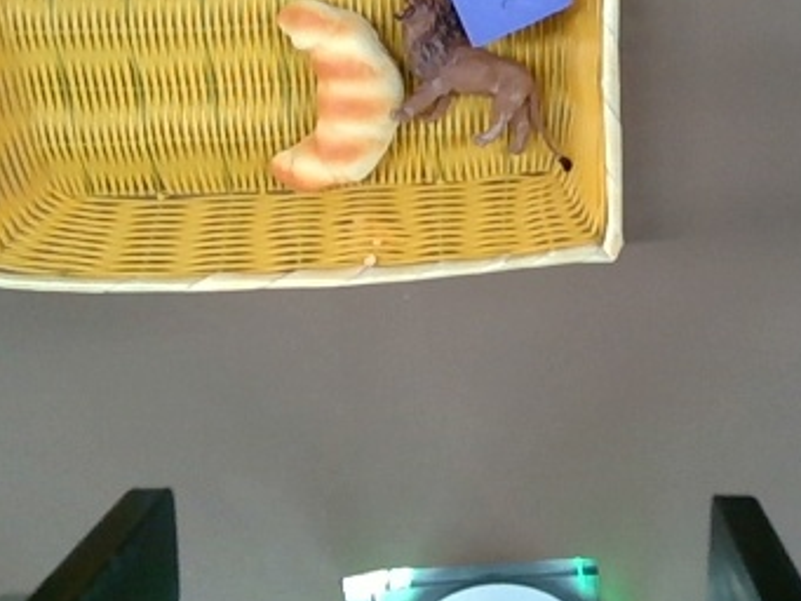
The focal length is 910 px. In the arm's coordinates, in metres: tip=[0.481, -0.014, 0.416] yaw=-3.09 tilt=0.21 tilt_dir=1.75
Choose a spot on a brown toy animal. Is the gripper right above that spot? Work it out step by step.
Brown toy animal: pixel (452, 69)
Spot straight below the gripper: (468, 79)
Gap right in the image ≈ -0.010 m
Gap up in the image ≈ 0.007 m
Image right, in the arm's axes = (cos(yaw), sin(yaw)) = (cos(-3.09), sin(-3.09)) = (-0.999, -0.052)
Image up, in the arm's axes = (-sin(yaw), cos(yaw)) = (0.052, -0.999)
Move = gap right × image right + gap up × image up = -0.010 × (-0.999, -0.052) + 0.007 × (0.052, -0.999) = (0.010, -0.006) m
New position = tip + move = (0.481, -0.014) + (0.010, -0.006) = (0.491, -0.020) m
Length of the move = √(0.010² + (-0.006)²) = 0.012 m
Lined up (within 0.02 m)? 0.012 < 0.02, so yes
